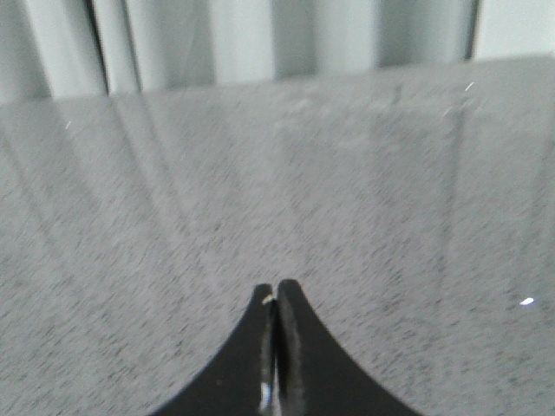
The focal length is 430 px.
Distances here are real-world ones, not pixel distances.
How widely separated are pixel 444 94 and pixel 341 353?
55.3cm

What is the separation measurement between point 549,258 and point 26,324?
1.104ft

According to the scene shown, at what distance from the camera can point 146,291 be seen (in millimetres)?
289

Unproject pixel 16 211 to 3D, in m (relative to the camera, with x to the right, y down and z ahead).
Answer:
(-0.243, 0.013, 0.407)

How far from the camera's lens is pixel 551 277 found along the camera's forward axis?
0.858 feet

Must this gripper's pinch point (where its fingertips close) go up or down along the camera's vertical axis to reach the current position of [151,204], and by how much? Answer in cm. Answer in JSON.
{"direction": "up", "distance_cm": 2.6}

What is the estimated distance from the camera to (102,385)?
22.8cm

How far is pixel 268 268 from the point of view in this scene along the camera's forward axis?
296mm

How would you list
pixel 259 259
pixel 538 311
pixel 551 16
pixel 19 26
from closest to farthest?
1. pixel 538 311
2. pixel 259 259
3. pixel 551 16
4. pixel 19 26

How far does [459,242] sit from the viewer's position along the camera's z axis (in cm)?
29.9

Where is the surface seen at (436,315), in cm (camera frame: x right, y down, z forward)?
(9.2, 6.7, 24.5)

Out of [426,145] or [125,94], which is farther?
[125,94]

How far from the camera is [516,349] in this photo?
0.22 meters

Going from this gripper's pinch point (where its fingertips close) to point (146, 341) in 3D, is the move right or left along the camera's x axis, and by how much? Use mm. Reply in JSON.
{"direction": "left", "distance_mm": 78}

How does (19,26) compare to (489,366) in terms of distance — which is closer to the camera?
(489,366)

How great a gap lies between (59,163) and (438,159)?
16.34 inches

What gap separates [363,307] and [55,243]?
0.830ft

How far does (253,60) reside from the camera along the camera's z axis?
69.1 cm

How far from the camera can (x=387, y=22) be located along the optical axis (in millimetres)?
659

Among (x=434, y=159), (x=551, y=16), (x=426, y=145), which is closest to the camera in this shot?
(x=434, y=159)

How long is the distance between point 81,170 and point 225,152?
15.9 cm

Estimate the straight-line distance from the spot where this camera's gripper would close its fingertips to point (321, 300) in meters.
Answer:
0.15

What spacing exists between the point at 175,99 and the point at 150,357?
49.6cm

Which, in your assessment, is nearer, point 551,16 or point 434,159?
point 434,159

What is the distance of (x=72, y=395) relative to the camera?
0.23 m

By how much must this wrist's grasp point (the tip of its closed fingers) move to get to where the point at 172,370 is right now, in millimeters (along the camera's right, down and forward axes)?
(-58, 61, 115)

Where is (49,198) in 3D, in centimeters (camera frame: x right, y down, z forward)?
(-22.1, 0.1, 42.4)
